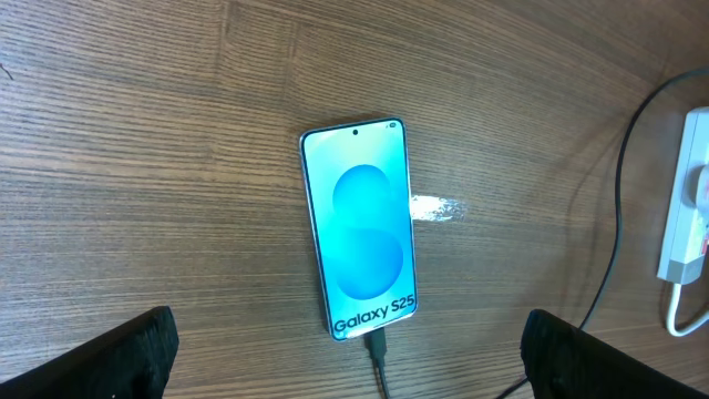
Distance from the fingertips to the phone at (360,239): 140mm.
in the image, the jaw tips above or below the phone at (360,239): Below.
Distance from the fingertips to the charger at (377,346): 189mm.
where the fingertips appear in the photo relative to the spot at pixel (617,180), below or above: Below.
